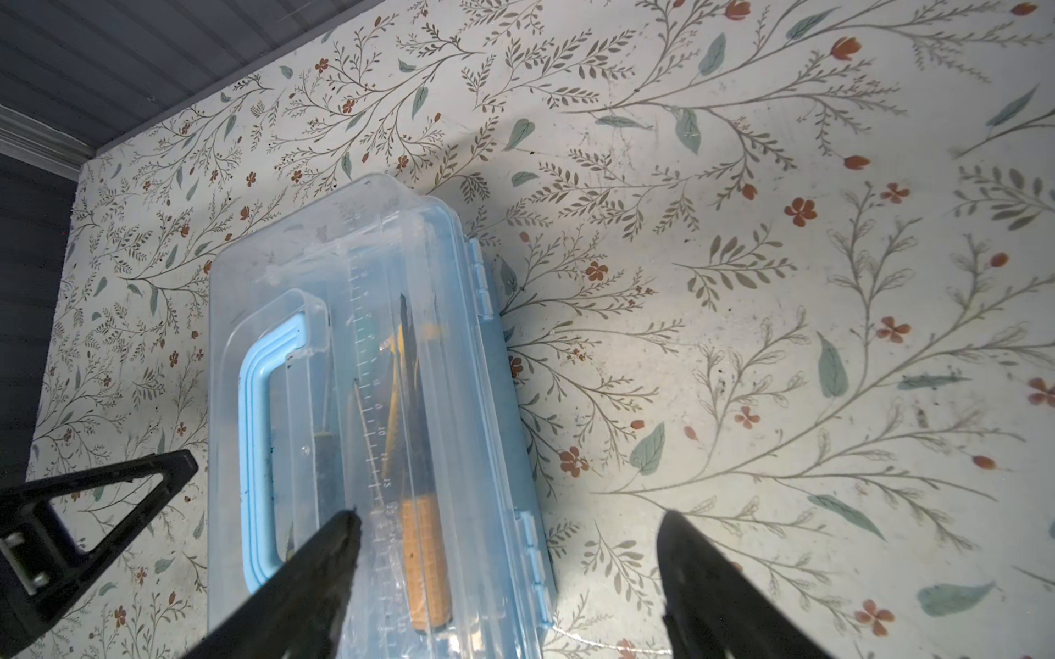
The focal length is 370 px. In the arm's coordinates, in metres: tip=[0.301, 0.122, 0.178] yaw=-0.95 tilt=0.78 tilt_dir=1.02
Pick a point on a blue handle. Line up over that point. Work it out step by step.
Blue handle: pixel (268, 353)
Going straight down, the gripper lands at: (594, 460)
Error right in the image ~ -0.149 m
Error up in the image ~ 0.058 m
Image right, in the arm's axes = (cos(yaw), sin(yaw)) = (cos(-0.95), sin(-0.95)) = (0.582, -0.813)
Image up, in the arm's axes = (-sin(yaw), cos(yaw)) = (0.813, 0.582)
Move = error right * image right + error up * image up = -0.149 * (0.582, -0.813) + 0.058 * (0.813, 0.582) = (-0.040, 0.155) m
New position = tip + move = (0.301, 0.122) + (-0.040, 0.155) = (0.261, 0.277) m
Distance to move = sqrt((-0.040)**2 + 0.155**2) = 0.160 m
Lined up already (within 0.02 m)? 0.160 >= 0.02, so no
